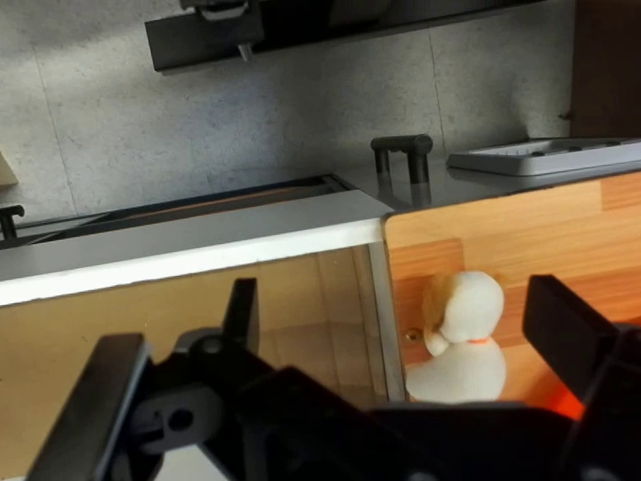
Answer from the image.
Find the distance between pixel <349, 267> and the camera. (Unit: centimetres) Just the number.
33.4
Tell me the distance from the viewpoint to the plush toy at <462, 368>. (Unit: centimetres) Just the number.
20.2
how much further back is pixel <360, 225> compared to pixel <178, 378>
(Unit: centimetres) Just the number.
14.5
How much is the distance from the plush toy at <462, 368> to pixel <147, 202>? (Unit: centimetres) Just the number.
70.1
